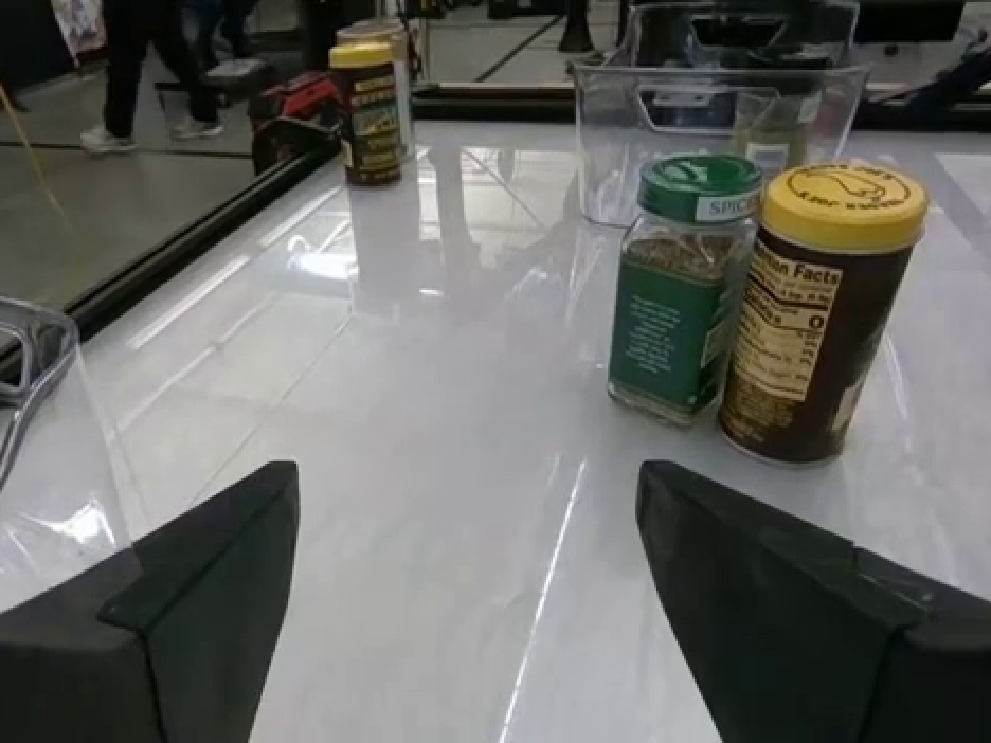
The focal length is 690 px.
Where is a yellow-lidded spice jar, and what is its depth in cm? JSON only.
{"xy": [841, 210], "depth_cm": 22.1}
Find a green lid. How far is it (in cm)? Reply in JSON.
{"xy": [701, 189], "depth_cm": 24.5}
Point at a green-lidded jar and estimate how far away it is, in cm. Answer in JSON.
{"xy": [691, 236], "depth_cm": 25.4}
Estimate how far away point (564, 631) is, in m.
0.226
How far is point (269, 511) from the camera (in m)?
0.090
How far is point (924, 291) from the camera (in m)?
0.374
